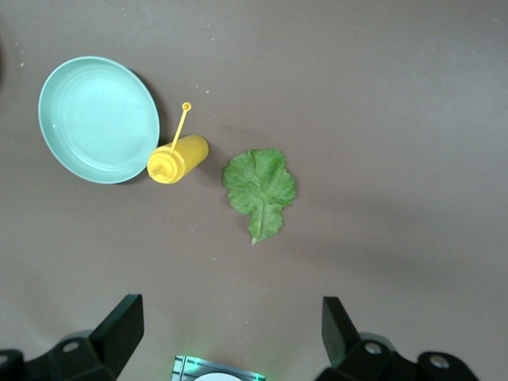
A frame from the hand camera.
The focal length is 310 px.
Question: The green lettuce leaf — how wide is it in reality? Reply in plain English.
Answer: It measures about 11.0 cm.

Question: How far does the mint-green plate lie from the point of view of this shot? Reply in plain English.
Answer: The camera is 50.3 cm from the mint-green plate.

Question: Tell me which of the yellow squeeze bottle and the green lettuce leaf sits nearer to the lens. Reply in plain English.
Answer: That's the yellow squeeze bottle.

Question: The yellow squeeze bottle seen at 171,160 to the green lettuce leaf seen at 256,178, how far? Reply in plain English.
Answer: Around 17.7 cm.

